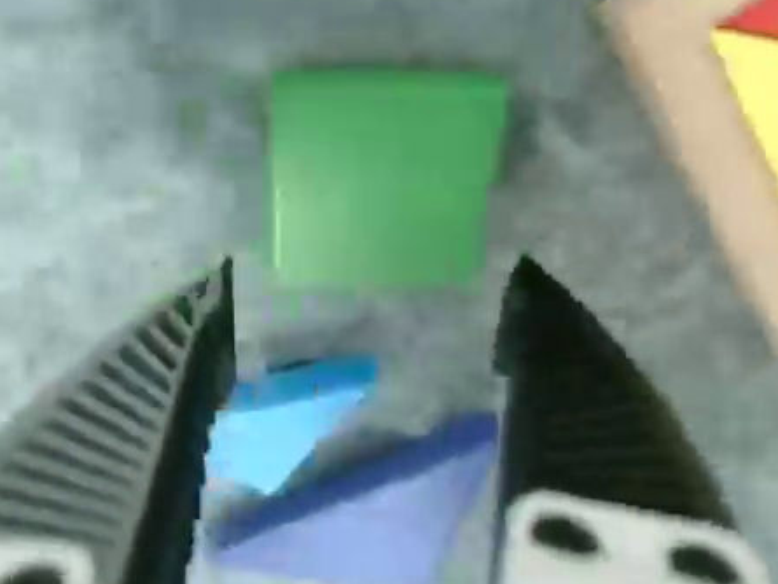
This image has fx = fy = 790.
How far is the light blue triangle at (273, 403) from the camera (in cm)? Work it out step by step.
Physical span ≈ 1.7 cm
Endpoints: (251, 381), (316, 445)
Apparent span = sqrt((316 - 251)^2 + (445 - 381)^2) = 91 px
Depth = focal length * physical span / apparent span = 790 * 1.7 / 91 = 14.8 cm
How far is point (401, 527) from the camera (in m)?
0.156
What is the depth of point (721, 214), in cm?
12.8
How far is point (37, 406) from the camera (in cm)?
9.5
